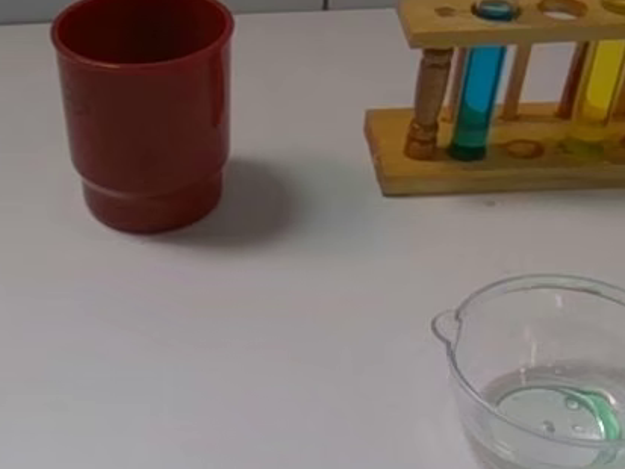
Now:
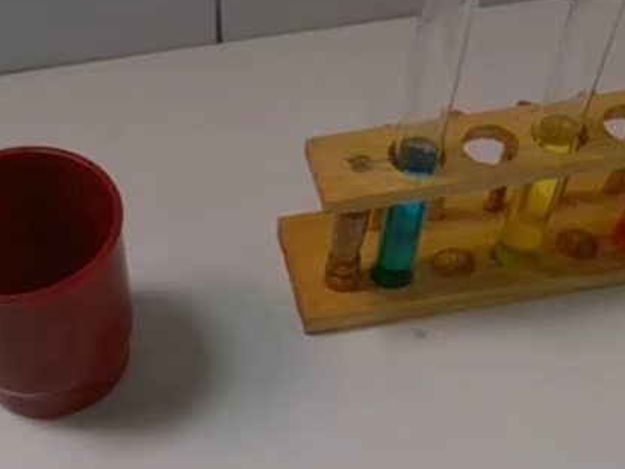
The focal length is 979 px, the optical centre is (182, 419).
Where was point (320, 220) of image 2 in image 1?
[402, 105]
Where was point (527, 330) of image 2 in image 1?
[590, 208]
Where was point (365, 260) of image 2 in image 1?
[442, 130]
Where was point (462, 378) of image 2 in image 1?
[526, 236]
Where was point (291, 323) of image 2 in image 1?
[370, 187]
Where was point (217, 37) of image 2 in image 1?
[323, 1]
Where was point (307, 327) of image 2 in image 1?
[385, 190]
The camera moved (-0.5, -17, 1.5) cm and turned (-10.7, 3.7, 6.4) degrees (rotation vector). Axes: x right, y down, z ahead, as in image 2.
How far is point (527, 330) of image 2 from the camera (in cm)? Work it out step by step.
Same point in image 1: (590, 208)
Lens distortion: small
Without the rotation = (590, 208) rotated by (10.7, -3.7, -6.4) degrees = (504, -29)
Shift in y = -29 - 330 = -359 px
Pixels from centre = -29 - 419 = -448 px
Depth = (focal length * move down - pixels from centre * move ahead) / shift = (979 * (-17) - (-448) * 1.5) / (-359) = (-16643 - (-672)) / (-359) = -15971 / (-359) = 44.5 cm
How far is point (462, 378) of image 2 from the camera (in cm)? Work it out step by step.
Same point in image 1: (526, 236)
Lens distortion: small
Without the rotation = (526, 236) rotated by (10.7, -3.7, -6.4) degrees = (440, 8)
Shift in y = 8 - 378 = -370 px
Pixels from centre = 8 - 419 = -411 px
Depth = (focal length * move down - pixels from centre * move ahead) / shift = (979 * (-17) - (-411) * 1.5) / (-370) = (-16643 - (-616.5)) / (-370) = -16026.5 / (-370) = 43.3 cm
